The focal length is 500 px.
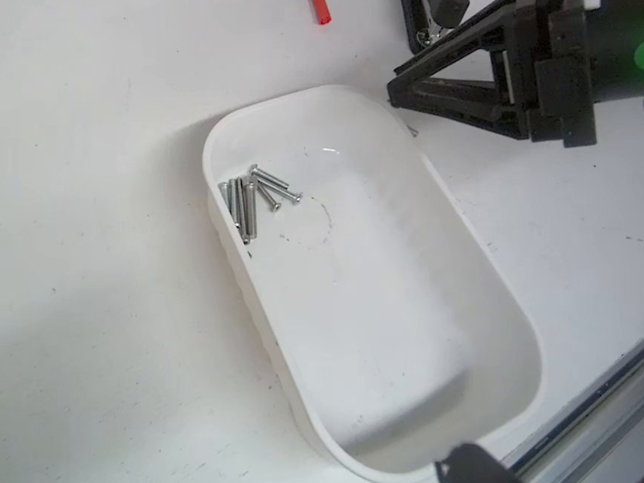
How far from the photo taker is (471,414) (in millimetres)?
373

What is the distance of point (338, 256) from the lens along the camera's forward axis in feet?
1.35

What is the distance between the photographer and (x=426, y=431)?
37.3cm

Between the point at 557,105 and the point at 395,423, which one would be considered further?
the point at 395,423

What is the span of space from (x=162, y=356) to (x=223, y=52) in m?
0.27

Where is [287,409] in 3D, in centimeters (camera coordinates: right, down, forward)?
(-2.7, 10.4, 35.4)

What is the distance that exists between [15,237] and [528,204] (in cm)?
42.8

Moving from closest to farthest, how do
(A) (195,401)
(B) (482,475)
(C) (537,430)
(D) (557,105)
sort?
1. (B) (482,475)
2. (D) (557,105)
3. (A) (195,401)
4. (C) (537,430)

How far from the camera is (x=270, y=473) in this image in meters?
0.34

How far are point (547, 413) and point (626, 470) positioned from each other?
2.14 inches

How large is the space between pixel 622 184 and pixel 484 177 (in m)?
0.13

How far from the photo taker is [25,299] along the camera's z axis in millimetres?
322

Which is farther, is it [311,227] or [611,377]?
[611,377]

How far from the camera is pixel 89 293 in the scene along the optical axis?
339 millimetres

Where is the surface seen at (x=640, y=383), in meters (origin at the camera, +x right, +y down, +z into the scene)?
(0.223, 0.093, 0.446)

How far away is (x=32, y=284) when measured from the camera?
0.33 metres

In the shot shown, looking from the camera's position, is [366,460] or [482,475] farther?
[366,460]

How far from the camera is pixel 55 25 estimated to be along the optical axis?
1.377 feet

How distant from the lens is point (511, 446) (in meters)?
0.40

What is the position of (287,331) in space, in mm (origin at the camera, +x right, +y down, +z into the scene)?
(-28, 59, 374)

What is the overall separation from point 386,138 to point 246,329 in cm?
19.1

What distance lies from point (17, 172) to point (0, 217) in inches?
1.52

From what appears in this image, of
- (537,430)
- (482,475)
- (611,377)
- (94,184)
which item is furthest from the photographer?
(611,377)
